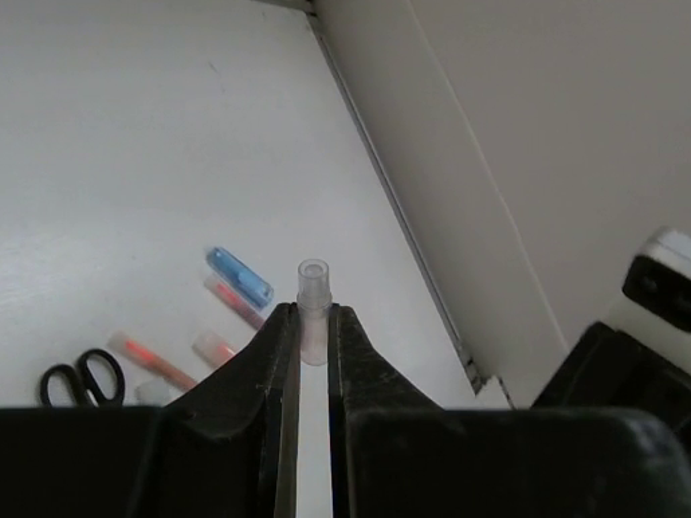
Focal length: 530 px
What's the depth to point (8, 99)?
17.7 in
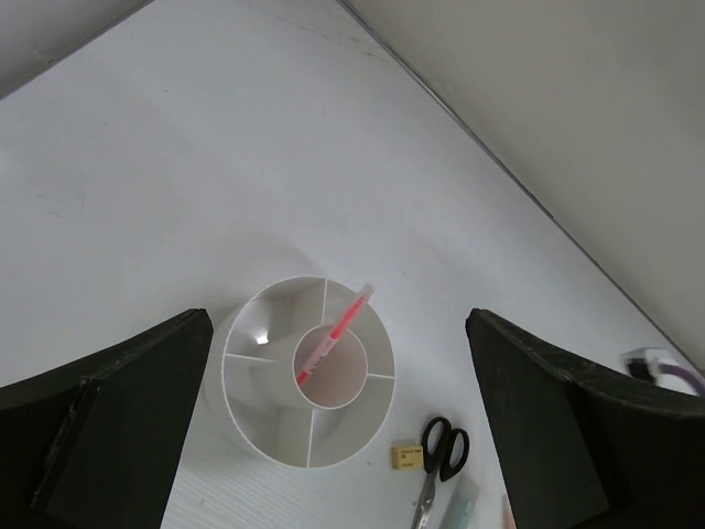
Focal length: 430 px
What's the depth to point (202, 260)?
15.9 in
